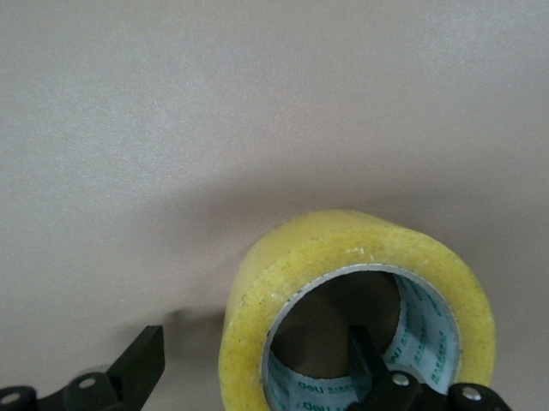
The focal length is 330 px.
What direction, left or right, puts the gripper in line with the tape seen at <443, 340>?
right

